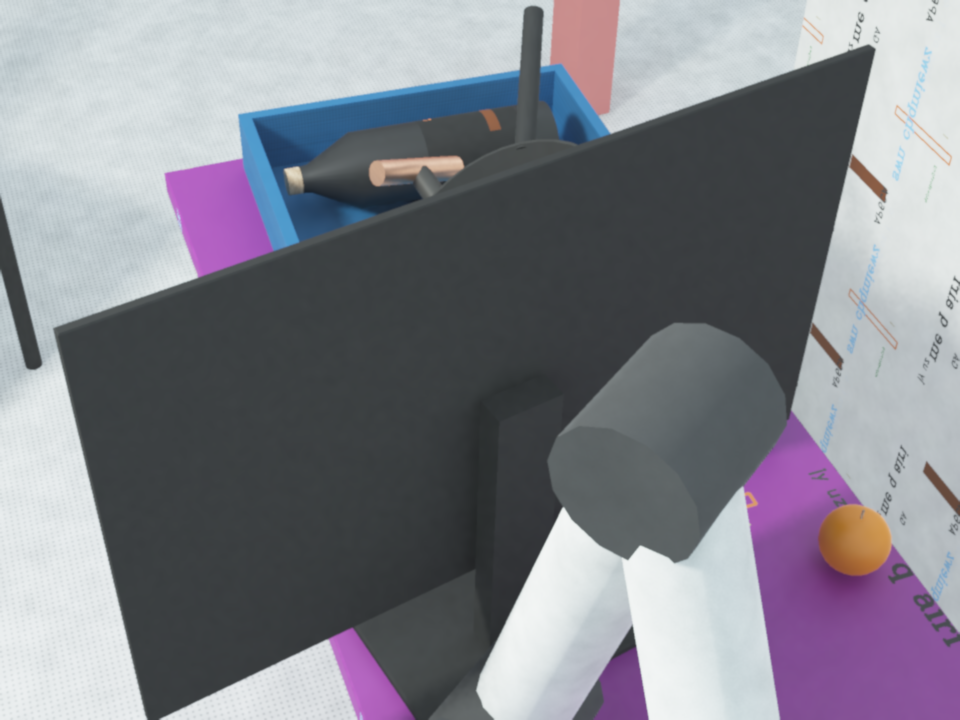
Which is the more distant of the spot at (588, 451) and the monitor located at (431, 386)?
the monitor located at (431, 386)
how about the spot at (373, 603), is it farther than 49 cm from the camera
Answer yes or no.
yes
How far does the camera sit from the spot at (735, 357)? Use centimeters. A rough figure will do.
76 cm
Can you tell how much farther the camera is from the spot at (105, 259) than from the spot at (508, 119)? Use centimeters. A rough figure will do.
96 cm
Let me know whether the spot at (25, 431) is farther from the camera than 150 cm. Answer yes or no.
yes
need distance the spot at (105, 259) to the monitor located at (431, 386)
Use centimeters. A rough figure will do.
175 cm
